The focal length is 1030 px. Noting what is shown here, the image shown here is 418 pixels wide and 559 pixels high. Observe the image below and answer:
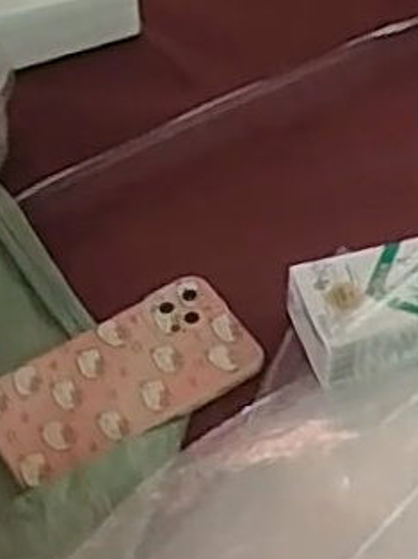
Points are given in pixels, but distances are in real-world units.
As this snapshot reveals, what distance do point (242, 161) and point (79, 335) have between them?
0.159 meters

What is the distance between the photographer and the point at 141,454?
1.823 ft

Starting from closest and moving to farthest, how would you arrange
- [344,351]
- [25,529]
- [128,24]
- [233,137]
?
[25,529]
[344,351]
[233,137]
[128,24]

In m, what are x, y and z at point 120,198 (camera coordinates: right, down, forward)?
(-0.058, -0.053, 0.678)

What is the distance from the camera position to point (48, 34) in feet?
2.459

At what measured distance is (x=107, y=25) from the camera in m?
0.769

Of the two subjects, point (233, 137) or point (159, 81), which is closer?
point (233, 137)

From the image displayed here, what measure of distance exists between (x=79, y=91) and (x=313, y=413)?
1.131 feet

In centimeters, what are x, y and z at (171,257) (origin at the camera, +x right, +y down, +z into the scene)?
(-2.5, -1.5, 69.1)

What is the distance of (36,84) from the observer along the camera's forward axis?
768mm

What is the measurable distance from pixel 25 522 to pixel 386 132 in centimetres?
40.0

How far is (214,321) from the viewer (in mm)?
622

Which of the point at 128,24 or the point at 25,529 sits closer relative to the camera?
the point at 25,529

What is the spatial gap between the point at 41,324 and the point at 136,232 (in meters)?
0.095

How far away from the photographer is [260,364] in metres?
0.605

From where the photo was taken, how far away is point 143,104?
784mm

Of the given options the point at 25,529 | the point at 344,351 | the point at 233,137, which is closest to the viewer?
the point at 25,529

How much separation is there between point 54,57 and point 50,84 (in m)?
0.020

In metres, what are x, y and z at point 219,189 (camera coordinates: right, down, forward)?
(0.007, -0.058, 0.673)

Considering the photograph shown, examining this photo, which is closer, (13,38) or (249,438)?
(249,438)

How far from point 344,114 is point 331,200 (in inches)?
3.33

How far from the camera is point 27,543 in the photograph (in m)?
0.516

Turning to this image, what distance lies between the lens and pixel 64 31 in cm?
75.3
